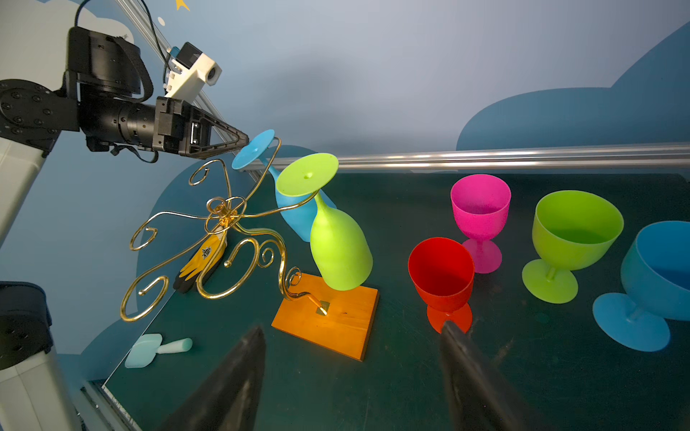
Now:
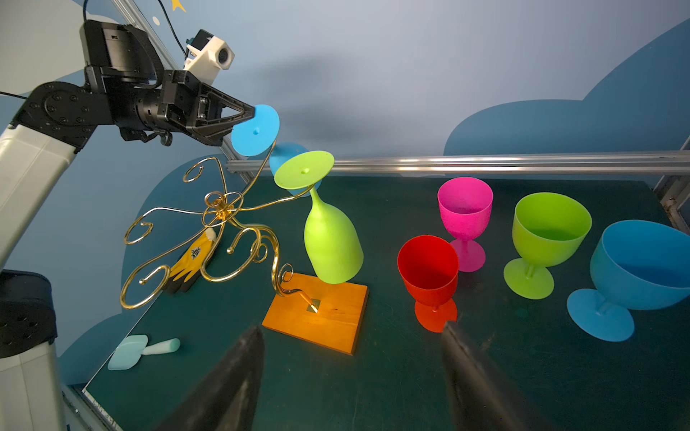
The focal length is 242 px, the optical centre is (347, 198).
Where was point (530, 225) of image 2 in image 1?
[552, 226]
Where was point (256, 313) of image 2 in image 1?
[266, 312]
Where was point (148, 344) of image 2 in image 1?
[162, 343]
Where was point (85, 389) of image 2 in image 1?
[105, 385]
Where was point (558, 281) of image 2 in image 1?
[583, 284]
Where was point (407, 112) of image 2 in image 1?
[417, 106]
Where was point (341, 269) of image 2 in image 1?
[349, 276]
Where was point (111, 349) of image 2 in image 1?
[128, 347]
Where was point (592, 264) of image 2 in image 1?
[623, 267]
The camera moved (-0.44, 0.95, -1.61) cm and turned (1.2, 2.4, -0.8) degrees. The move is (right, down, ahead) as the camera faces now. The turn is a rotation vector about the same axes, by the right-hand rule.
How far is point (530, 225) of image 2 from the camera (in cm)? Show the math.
Match in image 1: (552, 226)
Lens distortion: small
Corrected for the turn = (552, 226) rotated by (-1.2, -2.4, 0.8) degrees = (535, 233)
Disparity in y = 233 - 225 = 8 px, too small to triangulate
Depth ~ 38.1 cm
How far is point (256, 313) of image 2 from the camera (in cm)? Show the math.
Match in image 1: (266, 312)
Lens distortion: small, but non-square pixels can throw off triangulation
Depth ~ 56.9 cm
